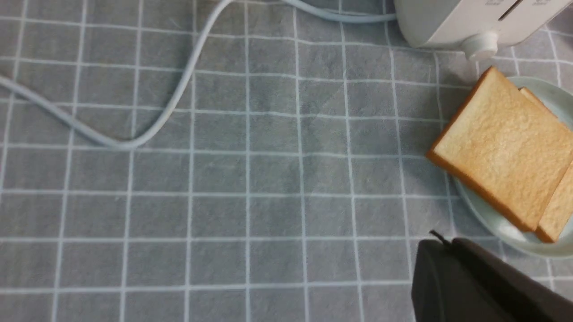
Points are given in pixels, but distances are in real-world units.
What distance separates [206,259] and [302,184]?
0.346 ft

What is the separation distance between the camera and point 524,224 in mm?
359

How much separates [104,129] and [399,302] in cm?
29.5

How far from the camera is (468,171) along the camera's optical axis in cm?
35.8

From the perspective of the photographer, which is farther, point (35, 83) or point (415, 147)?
point (415, 147)

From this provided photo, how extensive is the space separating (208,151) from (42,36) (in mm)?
175

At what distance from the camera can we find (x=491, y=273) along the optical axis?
0.093 m

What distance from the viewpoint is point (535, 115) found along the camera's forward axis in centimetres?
38.7

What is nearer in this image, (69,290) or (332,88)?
(69,290)

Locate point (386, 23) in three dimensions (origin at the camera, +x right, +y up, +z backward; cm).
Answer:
(10.1, 14.7, -41.8)

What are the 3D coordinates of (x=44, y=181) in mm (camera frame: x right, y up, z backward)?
(-196, -13, -325)

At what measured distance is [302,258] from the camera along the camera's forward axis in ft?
1.144

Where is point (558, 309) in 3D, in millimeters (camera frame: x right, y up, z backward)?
(52, -28, -78)

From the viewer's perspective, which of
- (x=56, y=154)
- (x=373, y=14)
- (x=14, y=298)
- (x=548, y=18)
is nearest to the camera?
(x=14, y=298)

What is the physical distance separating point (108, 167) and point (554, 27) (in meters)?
0.498

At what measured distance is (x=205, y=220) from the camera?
0.342 metres

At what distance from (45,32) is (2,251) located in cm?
18.7

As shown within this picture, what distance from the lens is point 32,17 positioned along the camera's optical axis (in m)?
0.355

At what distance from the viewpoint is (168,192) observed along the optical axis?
341mm

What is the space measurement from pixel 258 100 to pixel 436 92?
18.1cm

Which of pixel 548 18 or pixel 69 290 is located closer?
pixel 69 290

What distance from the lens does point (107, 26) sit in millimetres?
366

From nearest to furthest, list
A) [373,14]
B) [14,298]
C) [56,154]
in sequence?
[14,298]
[56,154]
[373,14]
